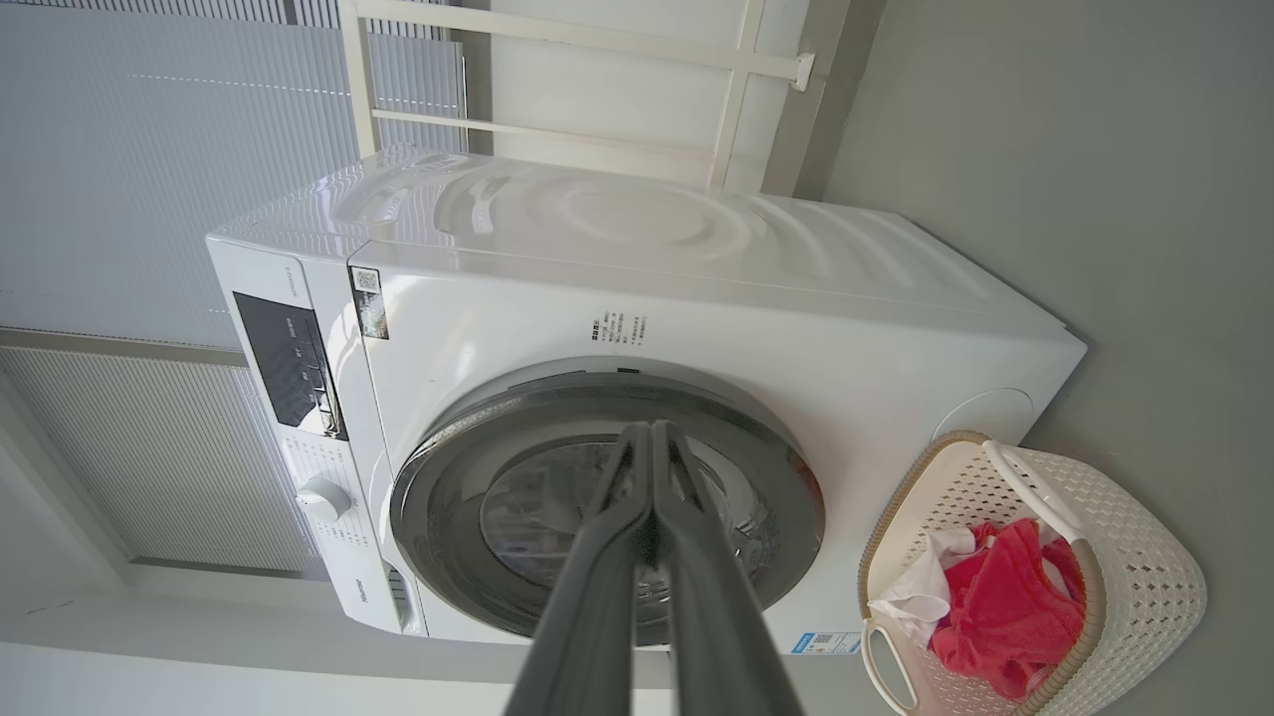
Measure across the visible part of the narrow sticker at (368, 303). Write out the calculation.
True size ≈ 6.2 cm
Endpoints: (363, 268), (373, 337)
Apparent size = √((373 - 363)² + (337 - 268)²) = 70 px
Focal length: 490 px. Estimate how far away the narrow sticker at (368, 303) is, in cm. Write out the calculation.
Distance from the camera = focal length · true size / apparent size = 490 · 6.2 / 70 = 43.4 cm
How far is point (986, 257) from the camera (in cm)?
59.6
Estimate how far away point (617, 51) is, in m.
1.05
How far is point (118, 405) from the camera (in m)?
1.55
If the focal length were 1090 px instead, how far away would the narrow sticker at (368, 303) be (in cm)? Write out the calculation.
Distance from the camera = focal length · true size / apparent size = 1090 · 6.2 / 70 = 96.5 cm
